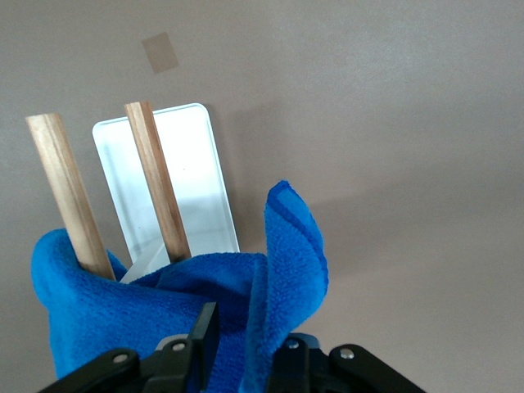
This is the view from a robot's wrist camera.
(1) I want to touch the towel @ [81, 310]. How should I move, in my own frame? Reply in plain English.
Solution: 0.082 metres to the left, 0.007 metres up and 0.006 metres back in the hand's frame.
